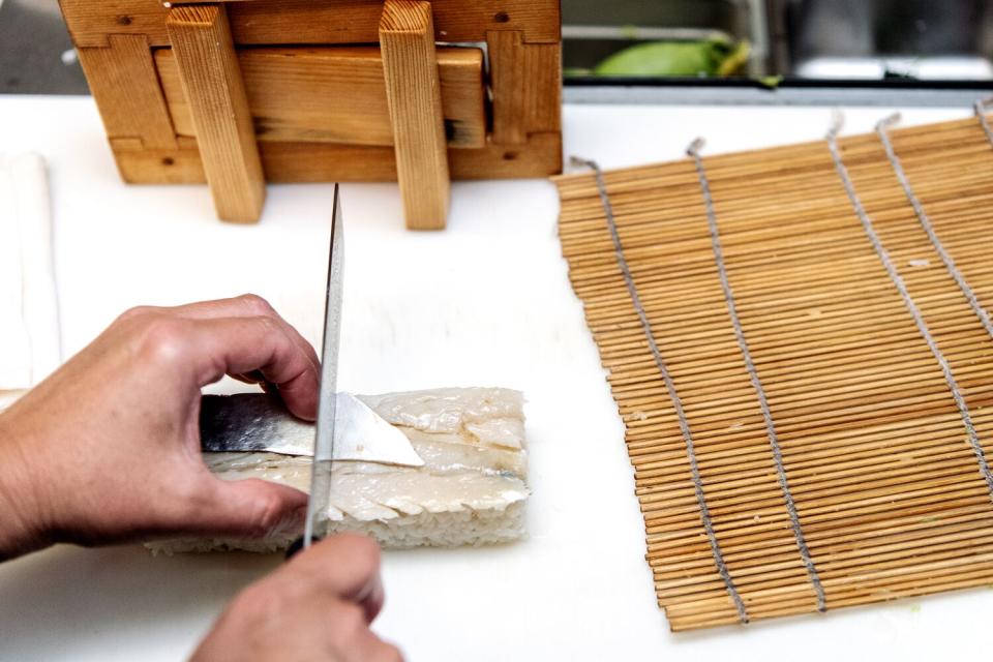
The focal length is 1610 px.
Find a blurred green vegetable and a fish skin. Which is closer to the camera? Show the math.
Blurred green vegetable: pixel (675, 58), depth: about 98.3 cm
Fish skin: pixel (299, 434), depth: about 73.6 cm
Compare the depths: 73.6 < 98.3
Closer: fish skin
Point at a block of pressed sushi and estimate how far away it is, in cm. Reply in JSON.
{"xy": [405, 493], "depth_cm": 72.0}
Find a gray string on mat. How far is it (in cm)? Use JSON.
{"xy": [752, 373], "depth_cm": 78.7}
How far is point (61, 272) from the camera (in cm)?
84.5
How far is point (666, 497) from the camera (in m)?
0.747
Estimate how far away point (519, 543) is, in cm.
73.9
